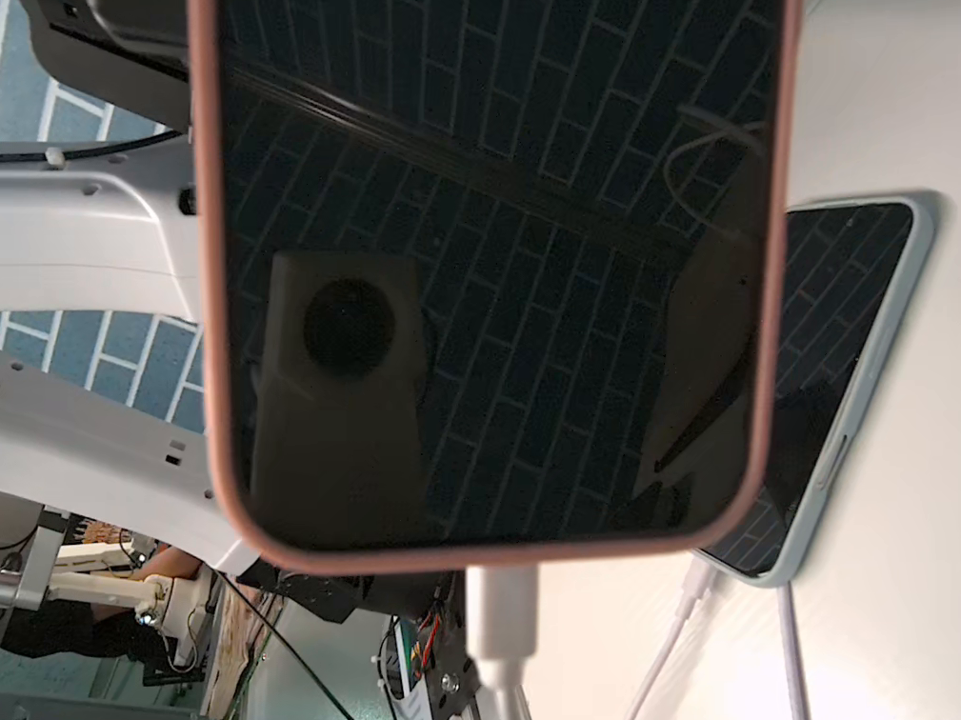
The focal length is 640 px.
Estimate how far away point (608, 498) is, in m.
0.085
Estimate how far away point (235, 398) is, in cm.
7.5
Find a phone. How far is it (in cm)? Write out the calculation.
Position in the image: (861, 246)
Endpoints: (771, 584), (867, 198)
Span in pixels = √((867 − 771)² + (584 − 198)²) = 398 px
Physical span ≈ 14.9 cm
Distance = focal length × physical span ÷ span in pixels = 640 × 14.9 ÷ 398 = 24.0 cm
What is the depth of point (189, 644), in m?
1.108
